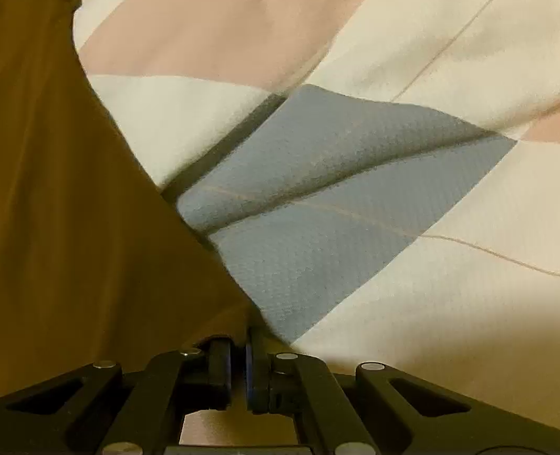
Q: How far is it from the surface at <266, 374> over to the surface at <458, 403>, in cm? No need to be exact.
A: They're about 5 cm apart.
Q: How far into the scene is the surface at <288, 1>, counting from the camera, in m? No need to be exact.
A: Somewhere near 0.18 m.
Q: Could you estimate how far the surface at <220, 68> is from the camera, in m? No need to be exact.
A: It's about 0.18 m away.
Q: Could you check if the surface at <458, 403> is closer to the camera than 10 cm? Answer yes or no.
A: Yes.
